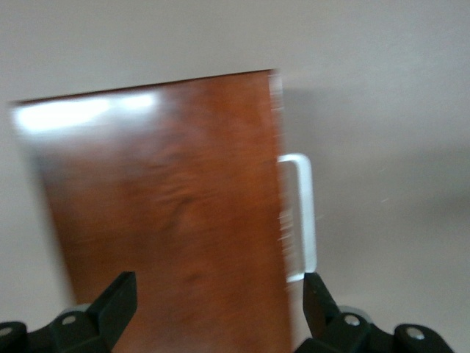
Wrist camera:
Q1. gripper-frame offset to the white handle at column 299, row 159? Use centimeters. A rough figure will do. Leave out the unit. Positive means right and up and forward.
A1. [+12, +7, +34]

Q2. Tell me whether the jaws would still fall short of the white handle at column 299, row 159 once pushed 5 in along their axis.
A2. yes

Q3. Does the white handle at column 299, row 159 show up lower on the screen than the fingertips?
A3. no

